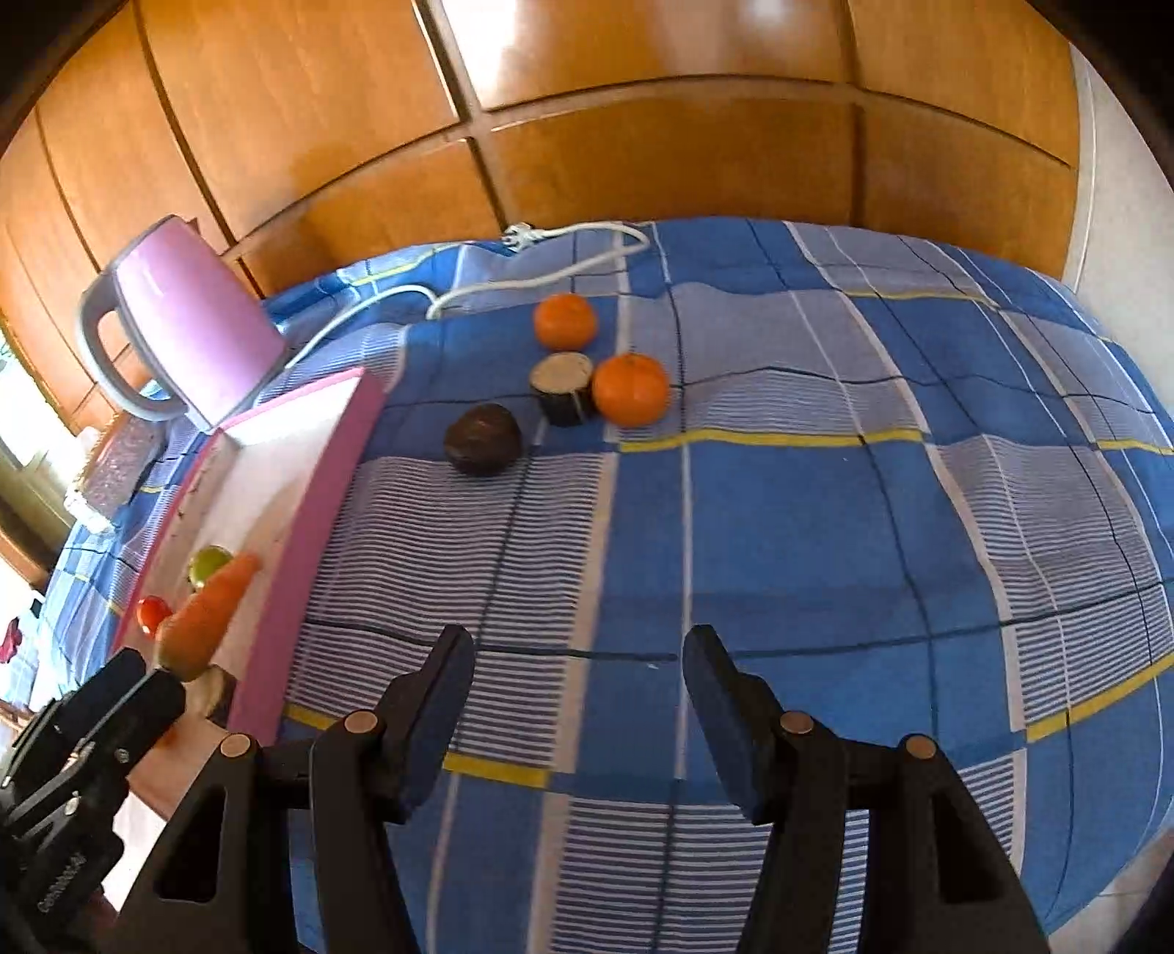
- In the camera image, which way does the gripper travel when it goes straight from the carrot over to the dark round fruit located at column 483, row 442: left or right?
= right
- Looking from the camera, where would a wedge on the carrot stop it from drifting sideways into the dark round fruit located at column 483, row 442, right or left?
= right
- Measuring in pixels up from the bottom edge of the photo, is the carrot at a lesser height than the dark round fruit located at column 483, row 442?
= yes
